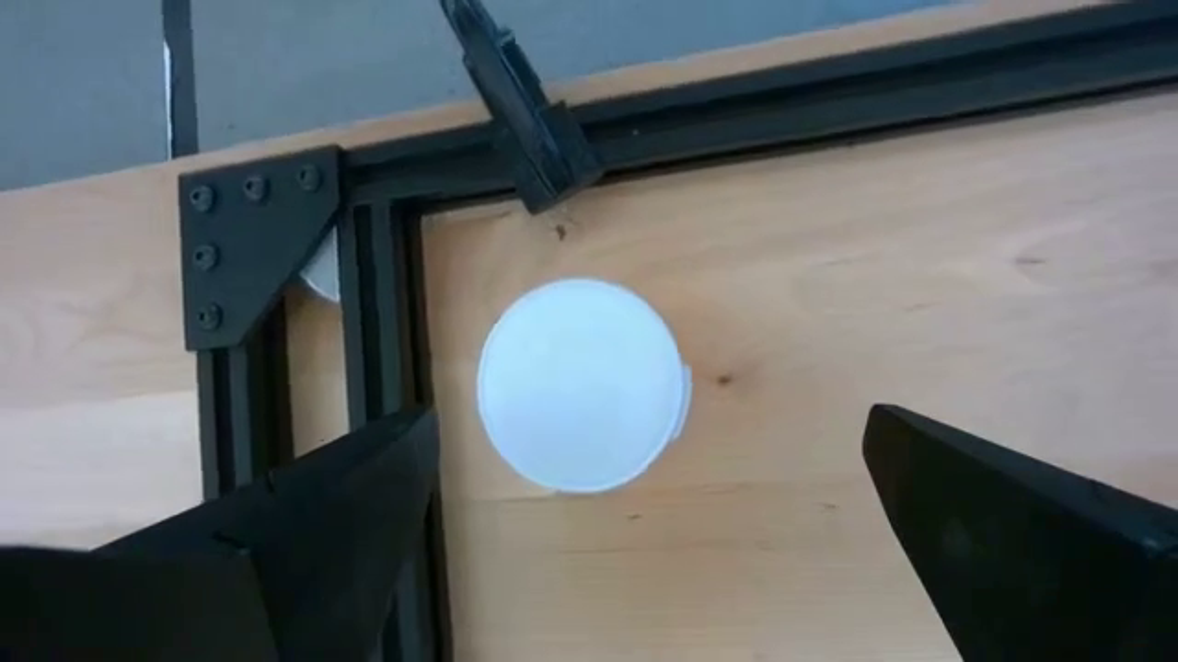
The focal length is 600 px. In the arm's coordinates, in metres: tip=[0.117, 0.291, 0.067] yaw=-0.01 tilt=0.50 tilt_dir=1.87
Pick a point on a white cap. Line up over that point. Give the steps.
White cap: at (582, 370)
Spot straight below the gripper: (654, 438)
Gap right in the image ≈ -0.015 m
Gap up in the image ≈ 0.014 m
Image right, in the arm's axes = (cos(yaw), sin(yaw)) = (cos(-0.01), sin(-0.01)) = (1.000, -0.010)
Image up, in the arm's axes = (-sin(yaw), cos(yaw)) = (0.010, 1.000)
Move = gap right * image right + gap up * image up = -0.015 * (1.000, -0.010) + 0.014 * (0.010, 1.000) = (-0.015, 0.014) m
Goal = tip + move = (0.117, 0.291) + (-0.015, 0.014) = (0.102, 0.305) m
Length of the move = sqrt((-0.015)^2 + 0.014^2) = 0.021 m
Already lined up (within 0.02 m)? 0.021 >= 0.02, so no
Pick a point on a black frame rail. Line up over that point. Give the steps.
Black frame rail: at (1081, 56)
Spot straight below the gripper: (654, 438)
Gap right in the image ≈ 0.113 m
Gap up in the image ≈ 0.101 m
Image right, in the arm's axes = (cos(yaw), sin(yaw)) = (cos(-0.01), sin(-0.01)) = (1.000, -0.010)
Image up, in the arm's axes = (-sin(yaw), cos(yaw)) = (0.010, 1.000)
Move = gap right * image right + gap up * image up = 0.113 * (1.000, -0.010) + 0.101 * (0.010, 1.000) = (0.114, 0.100) m
Goal = tip + move = (0.117, 0.291) + (0.114, 0.100) = (0.231, 0.391) m
Length of the move = sqrt(0.114^2 + 0.100^2) = 0.152 m
Already lined up (within 0.02 m)? 0.152 >= 0.02, so no
